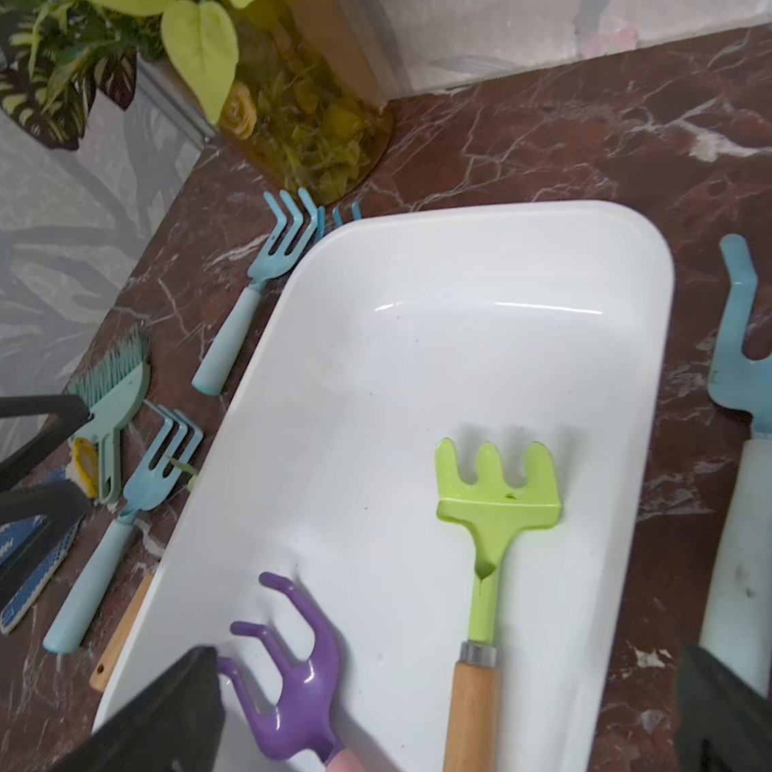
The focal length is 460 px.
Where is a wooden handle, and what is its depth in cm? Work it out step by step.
Location: (472, 713)
Edge pixels: (446, 734), (496, 740)
Span in pixels = √((496 - 446)² + (740 - 734)²) = 50 px
Real span ≈ 2.3 cm
Depth = focal length · real span / span in pixels = 460 · 2.3 / 50 = 21.2 cm
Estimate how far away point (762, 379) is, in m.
0.23
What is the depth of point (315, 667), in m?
0.27
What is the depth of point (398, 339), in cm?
35.4
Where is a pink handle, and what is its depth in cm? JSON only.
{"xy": [345, 764], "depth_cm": 23.4}
